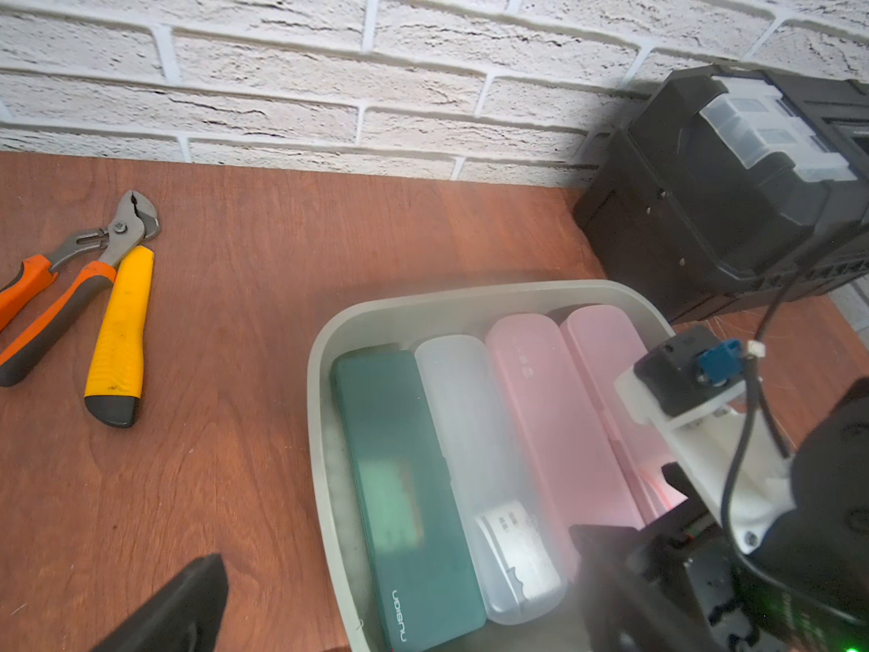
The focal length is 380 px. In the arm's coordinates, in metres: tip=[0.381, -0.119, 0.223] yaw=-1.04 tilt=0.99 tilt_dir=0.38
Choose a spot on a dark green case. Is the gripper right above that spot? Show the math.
Dark green case: at (400, 500)
Where the gripper would land: (350, 570)
Gap right in the picture: about 0.036 m
Gap up in the picture: about 0.042 m
Picture right, in the arm's axes = (cos(yaw), sin(yaw)) = (cos(-1.04), sin(-1.04)) = (0.506, -0.862)
Picture up, in the arm's axes = (-sin(yaw), cos(yaw)) = (0.862, 0.506)
Move = gap right * picture right + gap up * picture up = 0.036 * (0.506, -0.862) + 0.042 * (0.862, 0.506) = (0.054, -0.010) m
New position = tip + move = (0.381, -0.119) + (0.054, -0.010) = (0.435, -0.129) m
Length of the move = sqrt(0.054^2 + (-0.010)^2) = 0.055 m
Lined up (within 0.02 m)? 0.055 >= 0.02, so no
